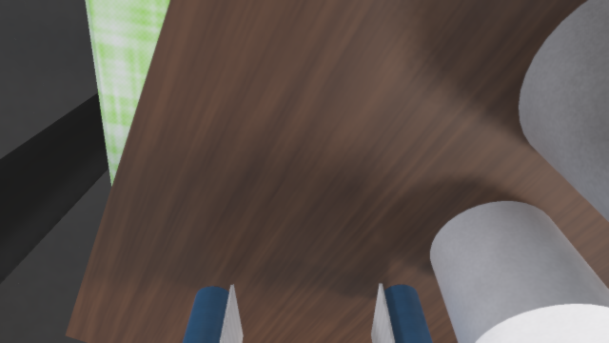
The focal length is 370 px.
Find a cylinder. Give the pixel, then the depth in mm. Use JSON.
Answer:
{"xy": [517, 279], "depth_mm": 71}

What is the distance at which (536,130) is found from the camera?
7.1cm

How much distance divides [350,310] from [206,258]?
47 millimetres

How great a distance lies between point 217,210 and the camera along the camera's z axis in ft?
0.308

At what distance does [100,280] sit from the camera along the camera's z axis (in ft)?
0.362

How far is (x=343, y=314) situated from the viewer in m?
0.114

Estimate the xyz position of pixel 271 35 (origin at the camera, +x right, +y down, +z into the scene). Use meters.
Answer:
(-0.006, -0.026, 0.070)

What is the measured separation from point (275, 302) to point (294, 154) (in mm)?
53

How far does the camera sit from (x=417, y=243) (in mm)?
97

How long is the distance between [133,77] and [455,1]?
0.065 metres

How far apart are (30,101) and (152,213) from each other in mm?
1098

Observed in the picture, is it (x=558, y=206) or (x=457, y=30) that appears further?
(x=558, y=206)

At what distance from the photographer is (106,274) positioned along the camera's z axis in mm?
109

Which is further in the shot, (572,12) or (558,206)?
(558,206)

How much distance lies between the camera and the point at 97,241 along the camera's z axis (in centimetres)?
10.2

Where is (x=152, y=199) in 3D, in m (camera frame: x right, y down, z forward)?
(-0.039, 0.007, 0.093)

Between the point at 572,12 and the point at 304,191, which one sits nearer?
the point at 572,12

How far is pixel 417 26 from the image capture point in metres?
0.068
